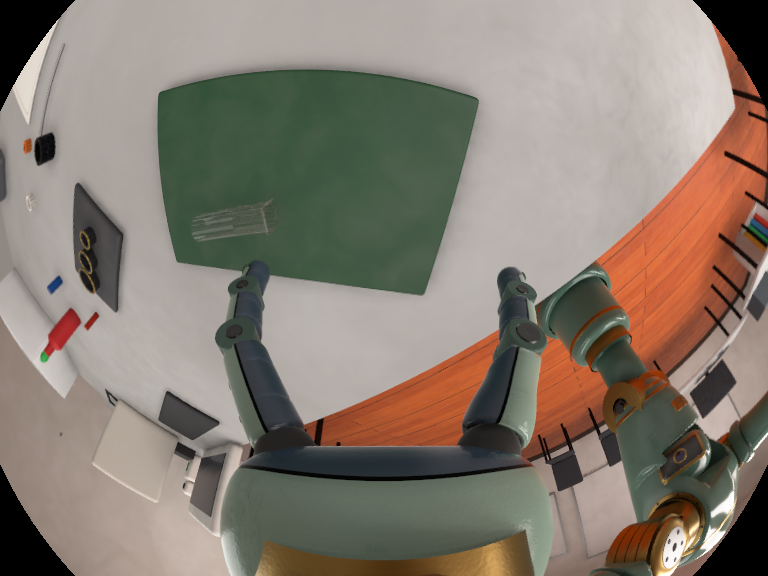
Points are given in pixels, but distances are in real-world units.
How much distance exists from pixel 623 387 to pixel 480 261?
0.380 metres

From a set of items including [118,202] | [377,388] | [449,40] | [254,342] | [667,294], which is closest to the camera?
[254,342]

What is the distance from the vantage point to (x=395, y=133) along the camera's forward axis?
172mm

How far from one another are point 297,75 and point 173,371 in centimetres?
60.0

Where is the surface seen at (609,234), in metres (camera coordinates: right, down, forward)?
(0.289, -0.068, 0.231)

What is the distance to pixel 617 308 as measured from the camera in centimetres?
37.5

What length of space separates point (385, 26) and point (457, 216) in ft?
0.614

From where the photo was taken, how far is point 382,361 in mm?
355

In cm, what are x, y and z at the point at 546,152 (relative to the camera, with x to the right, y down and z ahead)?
(15.5, -13.0, 18.5)

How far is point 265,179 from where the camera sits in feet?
0.624

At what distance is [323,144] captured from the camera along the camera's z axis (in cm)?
17.6

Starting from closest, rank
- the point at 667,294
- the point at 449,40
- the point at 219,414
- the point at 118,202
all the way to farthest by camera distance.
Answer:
the point at 449,40, the point at 118,202, the point at 219,414, the point at 667,294

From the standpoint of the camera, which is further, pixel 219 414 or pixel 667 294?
pixel 667 294

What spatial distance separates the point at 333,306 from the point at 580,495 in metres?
5.675

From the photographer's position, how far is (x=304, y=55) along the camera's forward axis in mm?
139

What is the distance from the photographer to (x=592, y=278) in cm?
45.2

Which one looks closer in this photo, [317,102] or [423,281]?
[317,102]

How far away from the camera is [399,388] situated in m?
1.790

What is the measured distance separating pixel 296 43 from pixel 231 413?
0.708 m

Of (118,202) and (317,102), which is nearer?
(317,102)

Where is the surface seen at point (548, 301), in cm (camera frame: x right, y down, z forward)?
(37.8, 3.1, 50.0)

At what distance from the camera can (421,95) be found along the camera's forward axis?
0.153 meters

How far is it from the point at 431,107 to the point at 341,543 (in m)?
0.222
